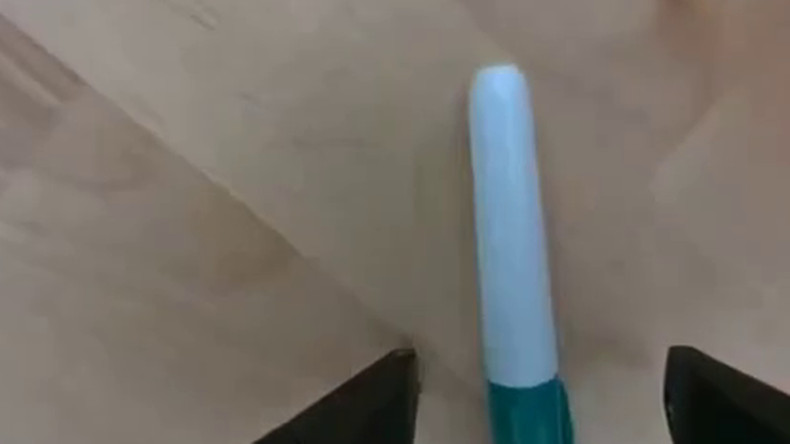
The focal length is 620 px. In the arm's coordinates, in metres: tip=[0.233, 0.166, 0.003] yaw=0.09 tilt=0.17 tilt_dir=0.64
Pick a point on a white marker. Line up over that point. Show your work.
White marker: pixel (507, 224)
Where the gripper would land: (533, 368)
Offset right in the image ≈ -0.004 m
Offset up in the image ≈ 0.025 m
Image right, in the arm's axes = (cos(yaw), sin(yaw)) = (cos(0.09), sin(0.09)) = (0.996, 0.090)
Image up, in the arm's axes = (-sin(yaw), cos(yaw)) = (-0.090, 0.996)
Move = offset right · image right + offset up · image up = -0.004 · (0.996, 0.090) + 0.025 · (-0.090, 0.996) = (-0.006, 0.025) m
Goal = tip + move = (0.233, 0.166) + (-0.006, 0.025) = (0.227, 0.191) m
Distance to move = √((-0.006)² + 0.025²) = 0.026 m
Lined up before the move (within 0.02 m)? 0.026 ≥ 0.02, so no
